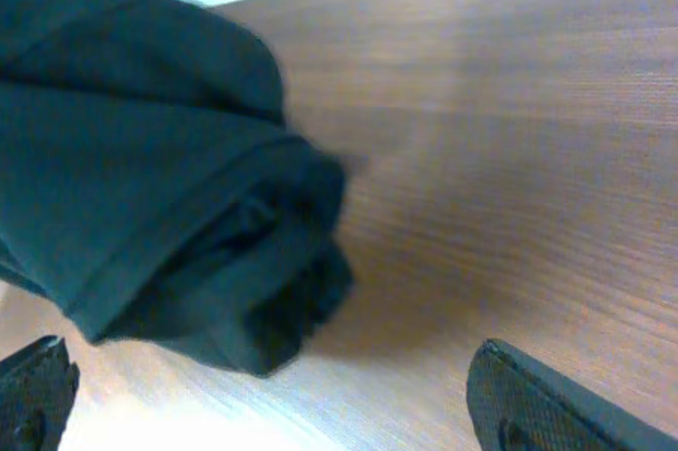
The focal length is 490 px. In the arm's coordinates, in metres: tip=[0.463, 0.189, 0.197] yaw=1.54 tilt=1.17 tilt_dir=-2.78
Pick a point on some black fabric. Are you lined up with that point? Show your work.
Black fabric: pixel (39, 119)
Spot straight below the gripper: (576, 444)
Offset right in the image ≈ -0.089 m
Offset up in the image ≈ 0.096 m
Image right, in the arm's axes = (cos(yaw), sin(yaw)) = (cos(1.54), sin(1.54)) = (0.031, 1.000)
Image up, in the arm's axes = (-sin(yaw), cos(yaw)) = (-1.000, 0.031)
Move = offset right * image right + offset up * image up = -0.089 * (0.031, 1.000) + 0.096 * (-1.000, 0.031) = (-0.099, -0.086) m
Goal = tip + move = (0.463, 0.189) + (-0.099, -0.086) = (0.364, 0.103) m
Length of the move = sqrt((-0.099)^2 + (-0.086)^2) = 0.131 m
Lined up (within 0.02 m)? 0.131 >= 0.02, so no
